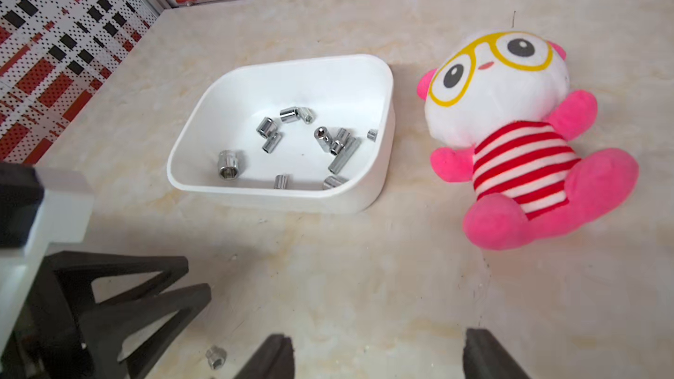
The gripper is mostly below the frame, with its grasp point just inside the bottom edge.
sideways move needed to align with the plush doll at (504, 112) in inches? 3.9 inches to the right.
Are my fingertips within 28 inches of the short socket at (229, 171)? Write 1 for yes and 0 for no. 1
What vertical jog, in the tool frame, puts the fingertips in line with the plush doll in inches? 0.8 inches up.
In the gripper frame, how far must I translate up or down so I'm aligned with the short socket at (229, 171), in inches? 3.0 inches down.
